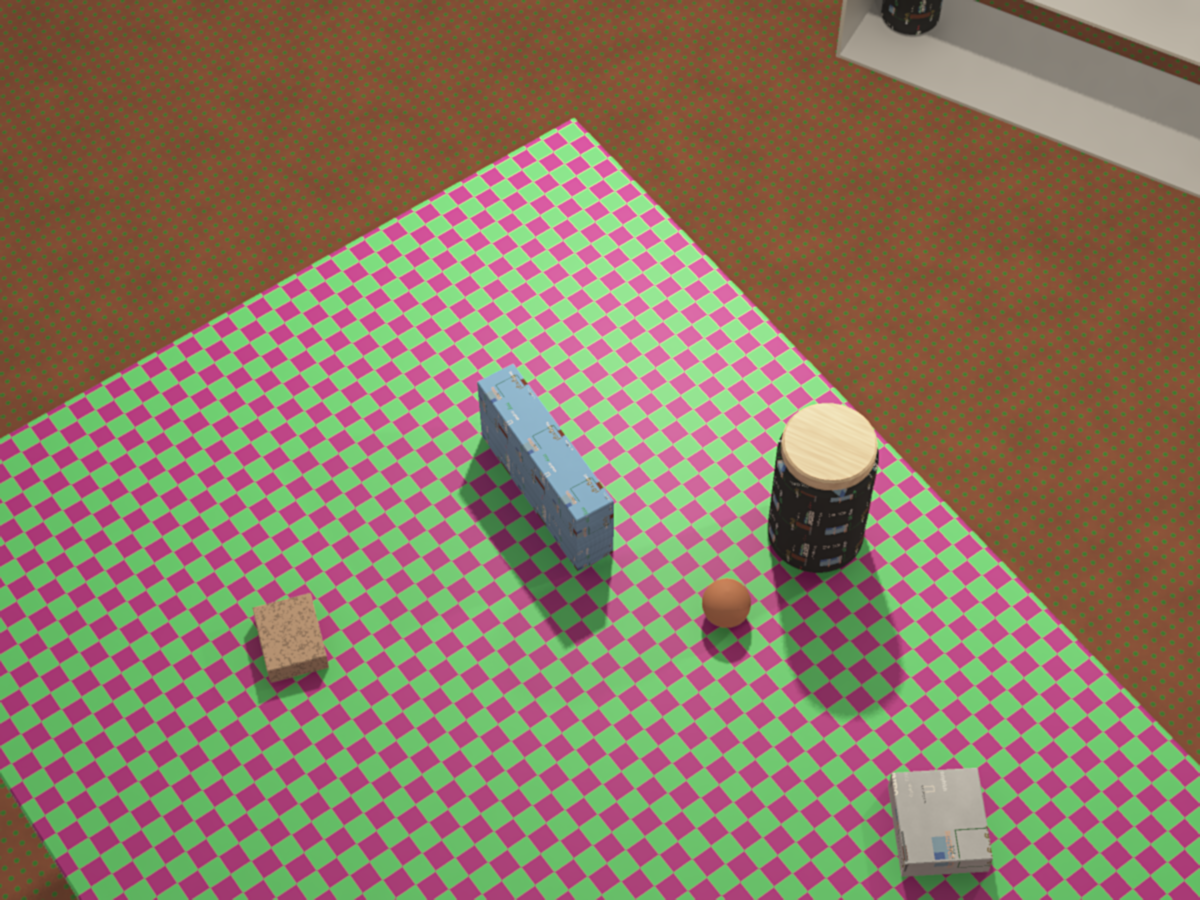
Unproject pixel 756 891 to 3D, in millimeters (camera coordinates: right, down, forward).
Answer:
(127, 358, 1759)

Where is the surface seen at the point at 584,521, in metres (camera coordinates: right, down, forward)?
(-0.013, 0.061, 1.854)

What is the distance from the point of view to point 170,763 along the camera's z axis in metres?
1.821

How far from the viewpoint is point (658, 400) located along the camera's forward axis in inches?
79.45

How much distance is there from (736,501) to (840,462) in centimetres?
17.9

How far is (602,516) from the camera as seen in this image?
1.865 metres

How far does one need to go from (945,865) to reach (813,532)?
0.300 metres

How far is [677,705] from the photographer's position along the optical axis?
1.849m

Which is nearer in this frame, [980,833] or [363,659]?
[980,833]

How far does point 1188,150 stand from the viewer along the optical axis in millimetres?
3079

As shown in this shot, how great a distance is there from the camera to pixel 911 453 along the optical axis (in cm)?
281.2

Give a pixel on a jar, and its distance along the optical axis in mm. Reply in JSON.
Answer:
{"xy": [822, 488], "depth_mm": 1800}

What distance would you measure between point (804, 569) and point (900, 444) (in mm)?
941

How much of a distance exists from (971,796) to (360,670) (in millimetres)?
527

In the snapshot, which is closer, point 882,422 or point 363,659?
point 363,659

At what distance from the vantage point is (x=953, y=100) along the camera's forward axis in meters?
3.135

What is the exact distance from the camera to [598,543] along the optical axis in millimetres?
1900

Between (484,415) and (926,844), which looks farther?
(484,415)
